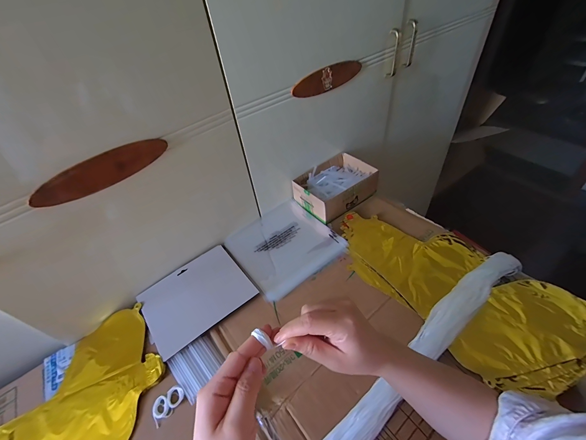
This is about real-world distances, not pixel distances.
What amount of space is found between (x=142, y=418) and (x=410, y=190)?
1251 millimetres

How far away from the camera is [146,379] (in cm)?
44.7

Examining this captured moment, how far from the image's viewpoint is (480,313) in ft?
1.60

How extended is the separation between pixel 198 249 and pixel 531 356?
0.68 meters

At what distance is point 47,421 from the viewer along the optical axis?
1.387 ft

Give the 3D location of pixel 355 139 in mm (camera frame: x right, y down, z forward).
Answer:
(194, -251, 850)

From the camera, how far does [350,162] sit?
749mm

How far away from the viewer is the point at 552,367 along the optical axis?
42.8cm

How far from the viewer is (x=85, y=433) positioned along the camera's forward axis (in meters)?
0.41

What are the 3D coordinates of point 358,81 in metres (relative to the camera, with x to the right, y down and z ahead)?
(0.174, -0.369, 0.733)

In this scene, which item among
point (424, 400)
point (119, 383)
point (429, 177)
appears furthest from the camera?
point (429, 177)

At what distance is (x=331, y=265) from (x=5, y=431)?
595mm

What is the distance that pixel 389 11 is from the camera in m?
0.63

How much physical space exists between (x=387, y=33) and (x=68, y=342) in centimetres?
94.6

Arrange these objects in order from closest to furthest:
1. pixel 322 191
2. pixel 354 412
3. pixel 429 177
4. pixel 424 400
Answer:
pixel 424 400 → pixel 354 412 → pixel 322 191 → pixel 429 177

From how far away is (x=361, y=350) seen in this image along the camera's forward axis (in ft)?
0.83

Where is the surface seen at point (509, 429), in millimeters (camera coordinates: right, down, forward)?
(230, 223, 291)

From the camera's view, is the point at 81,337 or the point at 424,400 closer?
the point at 424,400

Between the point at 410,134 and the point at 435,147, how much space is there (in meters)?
0.16

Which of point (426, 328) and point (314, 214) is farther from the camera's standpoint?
point (314, 214)

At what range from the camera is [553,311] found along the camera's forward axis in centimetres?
48.3

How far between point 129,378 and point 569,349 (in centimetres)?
71.8

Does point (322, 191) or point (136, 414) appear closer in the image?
point (136, 414)
